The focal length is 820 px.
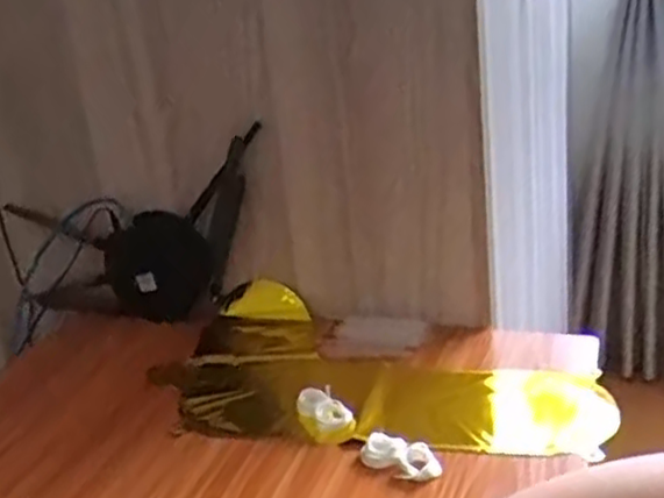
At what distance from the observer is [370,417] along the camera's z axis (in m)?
0.64

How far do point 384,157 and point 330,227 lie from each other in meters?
0.09

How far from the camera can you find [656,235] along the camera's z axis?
1.90m

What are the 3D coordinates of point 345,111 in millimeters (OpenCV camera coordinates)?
(13, -127, 752)

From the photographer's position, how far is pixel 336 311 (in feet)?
2.80

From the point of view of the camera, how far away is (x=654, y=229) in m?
1.87

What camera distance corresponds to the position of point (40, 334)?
0.85 m

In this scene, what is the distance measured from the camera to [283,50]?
743 millimetres

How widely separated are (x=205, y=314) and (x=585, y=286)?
4.674 ft

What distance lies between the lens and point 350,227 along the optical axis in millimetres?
818

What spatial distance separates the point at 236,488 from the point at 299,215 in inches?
12.22

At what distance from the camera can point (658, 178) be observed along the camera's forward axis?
1678 mm

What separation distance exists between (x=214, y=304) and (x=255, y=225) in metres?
0.10

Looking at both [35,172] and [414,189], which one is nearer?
[414,189]

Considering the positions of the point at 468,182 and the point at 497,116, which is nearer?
the point at 468,182

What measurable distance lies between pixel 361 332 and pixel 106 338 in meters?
0.26

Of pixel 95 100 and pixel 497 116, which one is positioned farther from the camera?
pixel 497 116

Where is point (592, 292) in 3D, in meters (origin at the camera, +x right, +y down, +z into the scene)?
(0.680, 0.114, 2.129)

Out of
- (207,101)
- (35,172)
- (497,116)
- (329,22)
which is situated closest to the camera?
(329,22)

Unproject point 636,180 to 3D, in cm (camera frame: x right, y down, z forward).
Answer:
(63.8, -14.2, 170.7)

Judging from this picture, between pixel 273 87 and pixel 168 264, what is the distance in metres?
0.22

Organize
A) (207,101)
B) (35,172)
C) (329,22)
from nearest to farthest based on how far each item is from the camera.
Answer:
1. (329,22)
2. (207,101)
3. (35,172)

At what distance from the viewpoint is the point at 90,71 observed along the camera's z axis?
0.82 m
